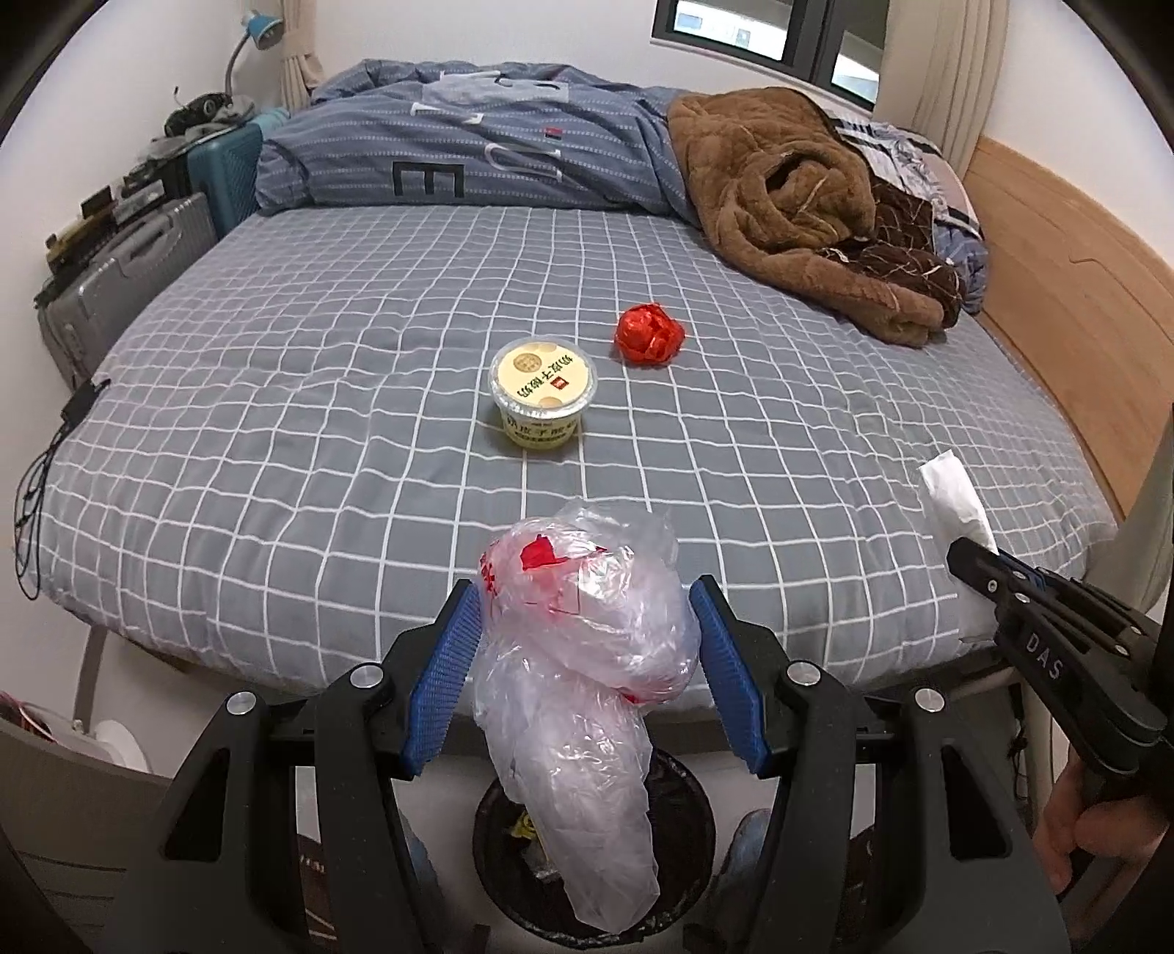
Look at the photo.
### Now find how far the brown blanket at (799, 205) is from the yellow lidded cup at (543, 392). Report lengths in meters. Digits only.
0.701

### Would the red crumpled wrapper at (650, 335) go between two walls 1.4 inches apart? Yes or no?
no

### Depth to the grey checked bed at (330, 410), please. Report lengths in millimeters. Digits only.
373

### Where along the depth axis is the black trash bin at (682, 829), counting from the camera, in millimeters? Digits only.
430

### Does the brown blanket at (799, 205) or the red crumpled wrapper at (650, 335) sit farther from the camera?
brown blanket

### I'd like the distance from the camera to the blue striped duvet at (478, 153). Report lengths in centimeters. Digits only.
70.1

